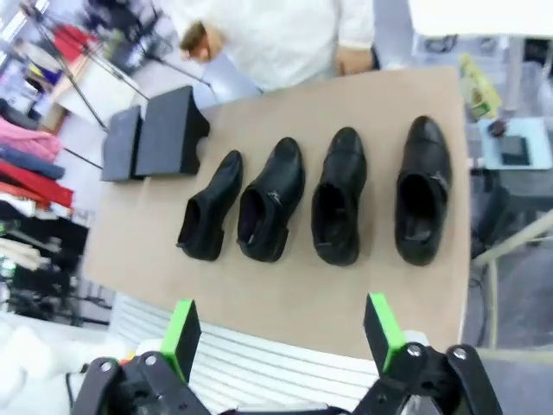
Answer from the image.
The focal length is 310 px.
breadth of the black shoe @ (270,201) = 10.3 cm
